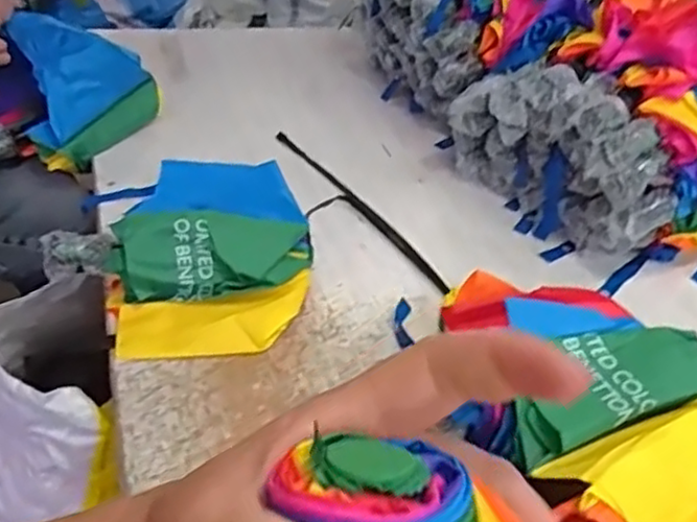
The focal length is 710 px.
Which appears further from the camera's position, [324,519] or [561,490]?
[561,490]

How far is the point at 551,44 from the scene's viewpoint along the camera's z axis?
1023 mm

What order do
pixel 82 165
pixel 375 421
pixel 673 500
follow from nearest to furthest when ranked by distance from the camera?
pixel 375 421
pixel 673 500
pixel 82 165

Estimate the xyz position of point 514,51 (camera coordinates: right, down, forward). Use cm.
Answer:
(24.1, -30.4, 103.5)

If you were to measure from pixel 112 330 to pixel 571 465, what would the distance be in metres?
0.491

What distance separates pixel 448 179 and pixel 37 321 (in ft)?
2.086

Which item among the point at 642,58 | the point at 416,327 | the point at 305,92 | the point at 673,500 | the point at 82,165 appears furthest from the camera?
the point at 305,92

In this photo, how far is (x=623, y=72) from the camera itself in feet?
3.129

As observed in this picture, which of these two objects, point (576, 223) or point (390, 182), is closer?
point (576, 223)

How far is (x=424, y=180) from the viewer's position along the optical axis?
3.610ft

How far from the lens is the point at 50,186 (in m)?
1.090

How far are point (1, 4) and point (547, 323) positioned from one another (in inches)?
38.59

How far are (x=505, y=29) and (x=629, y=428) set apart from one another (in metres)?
0.773

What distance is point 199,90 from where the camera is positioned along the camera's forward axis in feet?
4.537

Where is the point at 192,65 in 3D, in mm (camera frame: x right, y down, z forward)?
(-318, -400, 1433)

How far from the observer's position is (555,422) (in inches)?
23.76

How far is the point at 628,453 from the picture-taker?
1.915 feet

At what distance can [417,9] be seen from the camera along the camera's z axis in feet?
3.940

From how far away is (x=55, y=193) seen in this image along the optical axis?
3.559ft

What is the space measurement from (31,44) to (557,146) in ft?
2.600

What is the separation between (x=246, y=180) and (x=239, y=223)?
0.379 feet

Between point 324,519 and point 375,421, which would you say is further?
point 375,421

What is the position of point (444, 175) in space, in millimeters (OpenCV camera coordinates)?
(152, -135, 1122)
